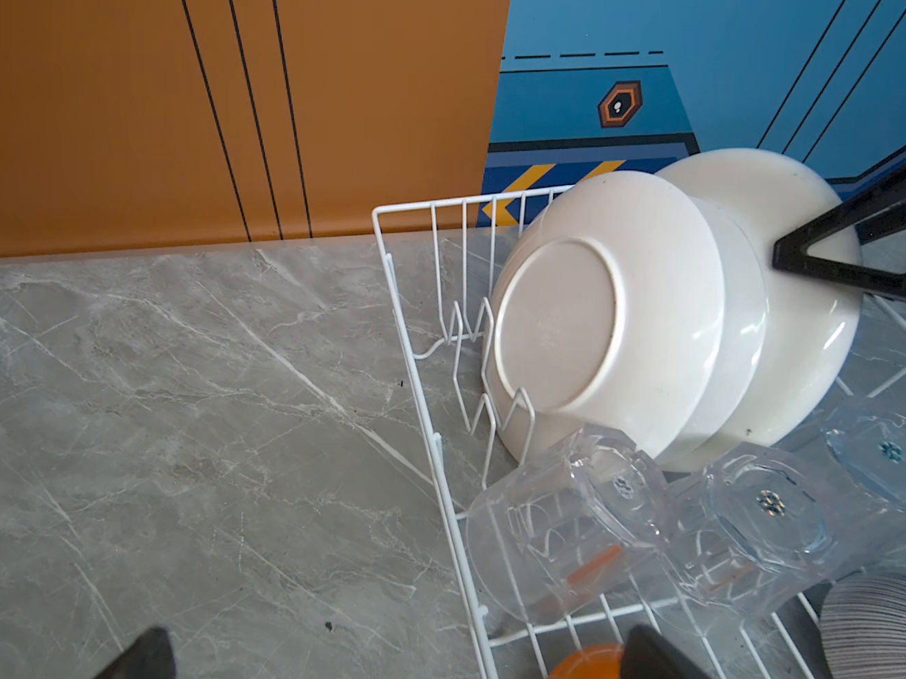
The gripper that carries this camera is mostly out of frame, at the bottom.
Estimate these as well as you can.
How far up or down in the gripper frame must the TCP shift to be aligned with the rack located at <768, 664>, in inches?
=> You'd move 7 inches down.
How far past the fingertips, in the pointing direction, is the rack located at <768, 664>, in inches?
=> 5 inches forward.
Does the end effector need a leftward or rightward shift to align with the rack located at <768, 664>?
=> My answer: right.
